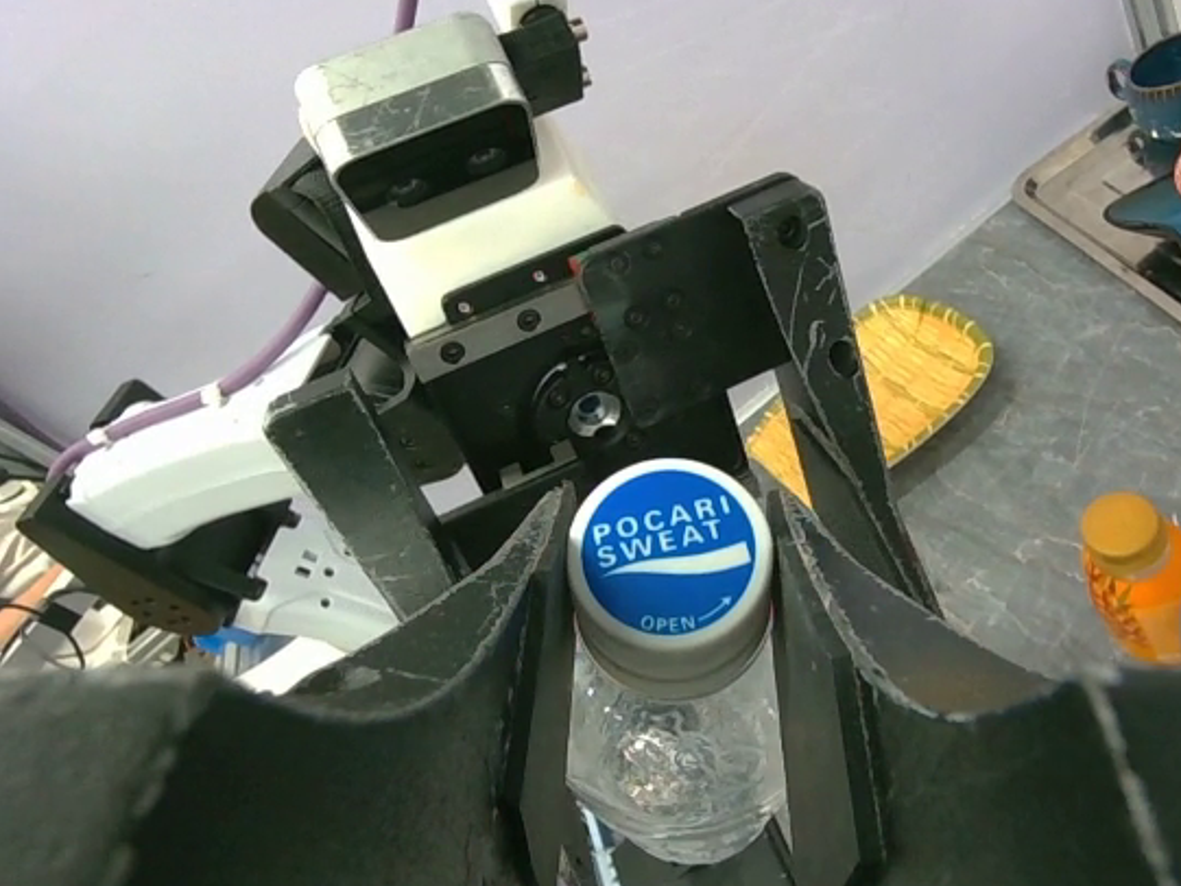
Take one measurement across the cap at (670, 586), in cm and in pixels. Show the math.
Real size ≈ 3.4 cm
Edges: (670, 459), (670, 697)
Apparent size = 697 − 459 = 238 px
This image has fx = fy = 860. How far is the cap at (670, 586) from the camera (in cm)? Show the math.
Distance from the camera = focal length × real size / apparent size = 860 × 3.4 / 238 = 12.3 cm
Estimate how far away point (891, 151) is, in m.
0.831
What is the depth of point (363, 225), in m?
0.199
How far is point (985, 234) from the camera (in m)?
0.814
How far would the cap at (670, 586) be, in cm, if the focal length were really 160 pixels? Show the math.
Distance from the camera = focal length × real size / apparent size = 160 × 3.4 / 238 = 2.3 cm
